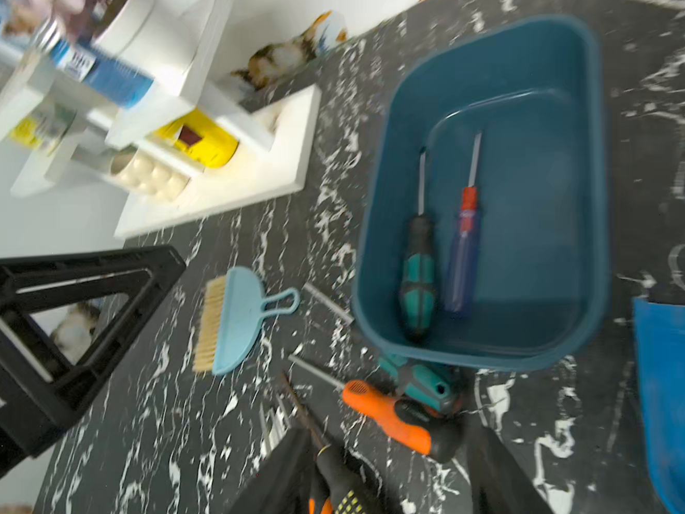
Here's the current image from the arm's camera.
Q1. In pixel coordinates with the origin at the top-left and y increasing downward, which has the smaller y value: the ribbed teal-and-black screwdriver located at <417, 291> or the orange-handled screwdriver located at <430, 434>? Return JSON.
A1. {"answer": "the ribbed teal-and-black screwdriver"}

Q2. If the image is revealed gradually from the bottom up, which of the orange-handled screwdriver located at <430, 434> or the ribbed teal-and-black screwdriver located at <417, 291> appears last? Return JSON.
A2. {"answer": "the ribbed teal-and-black screwdriver"}

